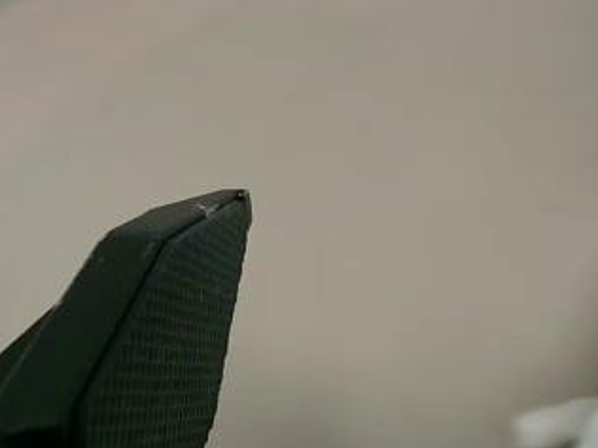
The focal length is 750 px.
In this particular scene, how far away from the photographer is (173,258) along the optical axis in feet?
0.260

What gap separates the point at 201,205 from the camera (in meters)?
0.095

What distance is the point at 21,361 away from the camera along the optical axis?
68mm

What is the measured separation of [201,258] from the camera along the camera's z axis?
0.287 feet

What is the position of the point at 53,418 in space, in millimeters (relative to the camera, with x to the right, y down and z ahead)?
(-18, 15, 62)

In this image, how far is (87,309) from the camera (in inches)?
2.82

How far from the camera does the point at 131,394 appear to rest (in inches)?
2.77

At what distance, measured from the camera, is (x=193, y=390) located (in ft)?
0.275

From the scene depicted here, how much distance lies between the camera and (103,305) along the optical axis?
72 millimetres

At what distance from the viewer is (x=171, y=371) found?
0.078 meters
